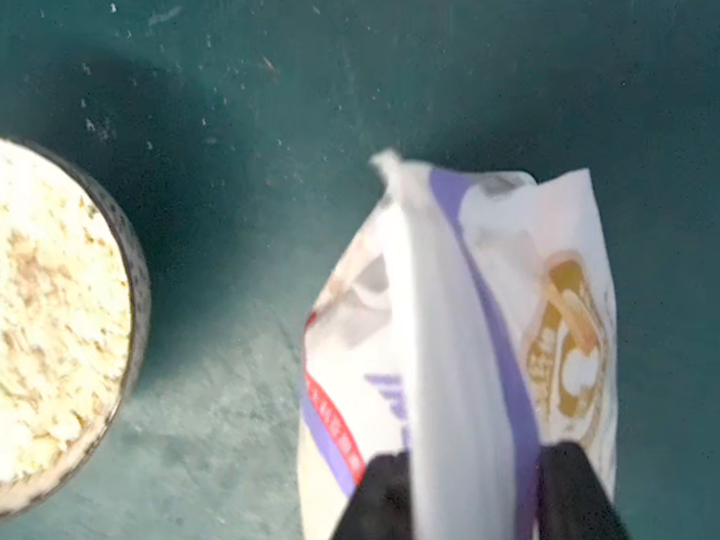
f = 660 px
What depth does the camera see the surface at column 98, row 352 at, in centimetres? About 25.0 centimetres.
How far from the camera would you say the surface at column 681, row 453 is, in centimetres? The camera is 27.0 centimetres from the surface at column 681, row 453.
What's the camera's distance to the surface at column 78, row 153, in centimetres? It's 28.7 centimetres away.
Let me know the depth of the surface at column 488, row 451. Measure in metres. Somewhere near 0.094 metres.
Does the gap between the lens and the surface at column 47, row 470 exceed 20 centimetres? yes
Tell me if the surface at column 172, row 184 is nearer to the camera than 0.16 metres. no
